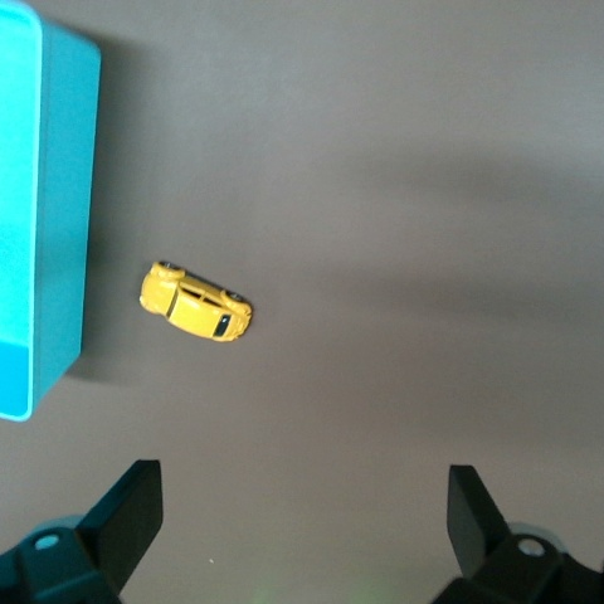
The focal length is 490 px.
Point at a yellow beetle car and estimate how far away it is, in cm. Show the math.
Location: (196, 305)
Endpoints: (143, 280), (245, 329)
Size in the image = √((245 - 143)² + (329 - 280)²) = 113 px
True size ≈ 10.6 cm
Distance from the camera = focal length · true size / size in the image = 490 · 10.6 / 113 = 46.0 cm
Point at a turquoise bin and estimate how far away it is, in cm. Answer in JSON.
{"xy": [14, 78], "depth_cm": 41.5}
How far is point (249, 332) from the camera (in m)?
0.49
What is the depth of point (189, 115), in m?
0.42
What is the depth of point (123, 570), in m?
0.13
